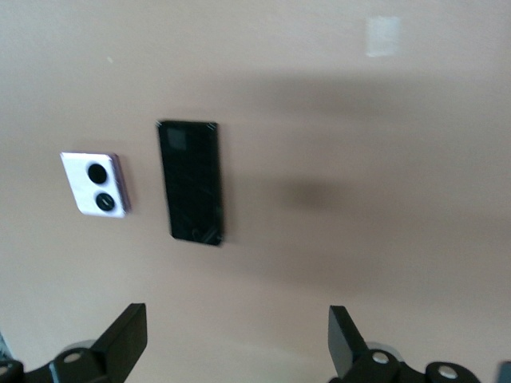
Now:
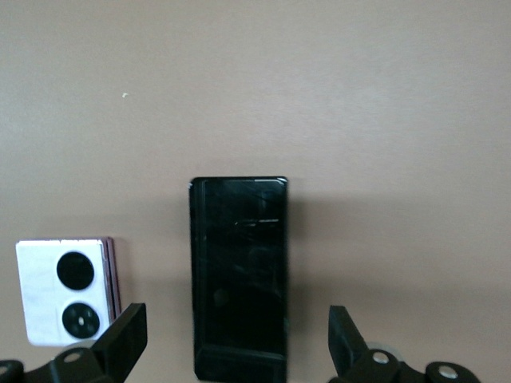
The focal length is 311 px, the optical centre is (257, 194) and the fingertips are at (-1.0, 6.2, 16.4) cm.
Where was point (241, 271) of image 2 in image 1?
[190, 179]
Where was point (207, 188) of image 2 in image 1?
[168, 128]
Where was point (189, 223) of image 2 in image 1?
[160, 148]
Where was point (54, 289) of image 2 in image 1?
[88, 184]
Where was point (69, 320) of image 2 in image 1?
[99, 201]
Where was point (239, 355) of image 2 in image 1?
[193, 225]
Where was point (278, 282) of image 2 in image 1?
[210, 187]
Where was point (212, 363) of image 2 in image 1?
[179, 229]
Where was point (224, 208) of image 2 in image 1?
[178, 141]
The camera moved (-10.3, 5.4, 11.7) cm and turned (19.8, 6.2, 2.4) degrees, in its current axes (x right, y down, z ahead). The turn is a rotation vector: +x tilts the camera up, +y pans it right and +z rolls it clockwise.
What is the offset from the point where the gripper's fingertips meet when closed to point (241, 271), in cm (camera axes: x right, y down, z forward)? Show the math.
Match in image 1: (190, 179)
Lens distortion: small
Corrected for the turn = (190, 179) rotated by (-19.8, -6.2, -2.4) degrees = (151, 295)
Disparity in x = 151 - 241 = -90 px
Pixels from centre = 151 - 257 = -106 px
Depth = (focal length * move right - pixels from centre * move ahead) / disparity = (311 * (-10.3) - (-106) * 11.7) / (-90) = (-3203.3 - (-1240.2)) / (-90) = -1963.1 / (-90) = 21.8 cm
Right of the camera = (x - centre x) * depth / focal length = (241 - 257) * 21.8 / 311 = -1.1 cm
Down from the camera = (y - centre y) * depth / focal length = (271 - 194) * 21.8 / 311 = 5.4 cm
From the fingertips = (right, down, depth) - fingertips = (-1.1, 5.4, 21.8) - (-1.0, 6.2, 16.4) = (-0.1, -0.8, 5.4) cm
Would the fingertips close on that exact spot? no
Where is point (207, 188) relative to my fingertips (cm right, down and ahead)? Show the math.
Match in image 1: (168, 128)
Lens distortion: small
Corrected for the turn = (168, 128) rotated by (-19.8, -6.2, -2.4) degrees = (131, 241)
Disparity in x = 131 - 207 = -76 px
Pixels from centre = 131 - 257 = -126 px
Depth = (focal length * move right - pixels from centre * move ahead) / disparity = (311 * (-10.3) - (-126) * 11.7) / (-76) = (-3203.3 - (-1474.2)) / (-76) = -1729.1 / (-76) = 22.8 cm
Right of the camera = (x - centre x) * depth / focal length = (207 - 257) * 22.8 / 311 = -3.7 cm
Down from the camera = (y - centre y) * depth / focal length = (188 - 194) * 22.8 / 311 = -0.4 cm
From the fingertips = (right, down, depth) - fingertips = (-3.7, -0.4, 22.8) - (-1.0, 6.2, 16.4) = (-2.7, -6.6, 6.4) cm
Would the fingertips close on that exact spot? no
